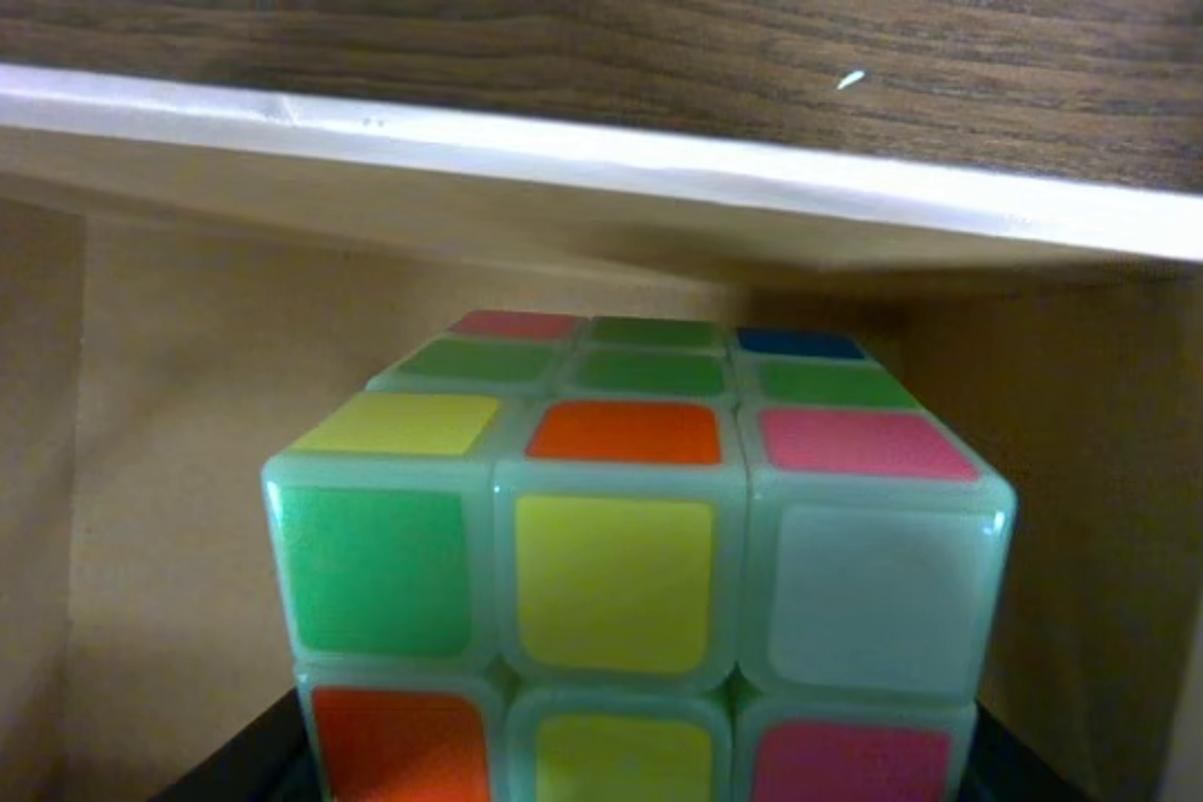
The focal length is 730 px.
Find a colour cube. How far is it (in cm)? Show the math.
Position in the image: (651, 515)
Opposite edges: (277, 555), (1003, 555)
Span in the image = 1003 - 277 = 726 px
Actual span: about 5.6 cm
Distance = focal length * actual span / span in the image = 730 * 5.6 / 726 = 5.6 cm
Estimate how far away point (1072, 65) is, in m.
0.144
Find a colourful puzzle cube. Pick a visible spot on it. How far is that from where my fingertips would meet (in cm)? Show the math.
Where the fingertips would meet: at (595, 664), depth: about 9.5 cm
Colourful puzzle cube: at (611, 745), depth: about 6.1 cm
Ahead = object depth - fingertip depth = 6.1 - 9.5 = -3.4 cm
Right of the fingertips: about 0.1 cm
Down from the fingertips: about -0.5 cm
Straight-line distance = sqrt(ahead^2 + right^2 + down^2) = sqrt((-3.4)^2 + 0.1^2 + (-0.5)^2) = 3.4 cm
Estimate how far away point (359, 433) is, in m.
0.061
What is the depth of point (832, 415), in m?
0.067
